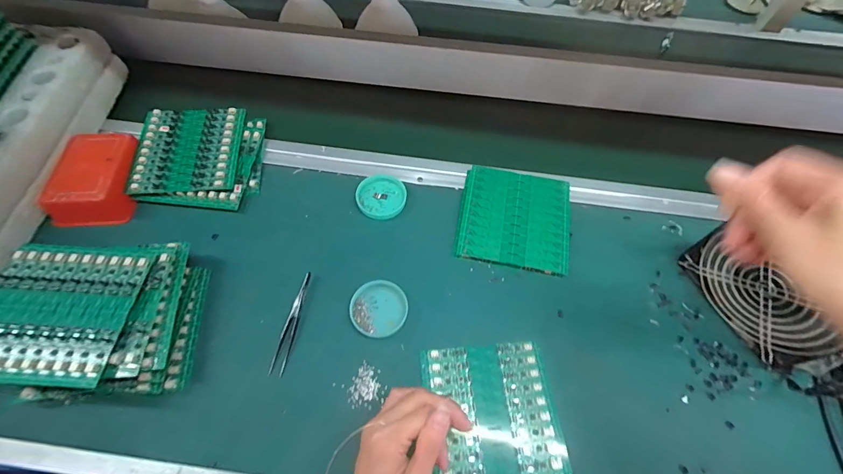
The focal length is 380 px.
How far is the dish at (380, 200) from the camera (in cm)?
51.7
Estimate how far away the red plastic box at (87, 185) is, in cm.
49.7
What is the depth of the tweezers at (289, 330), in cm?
42.6
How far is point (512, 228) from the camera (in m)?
0.49
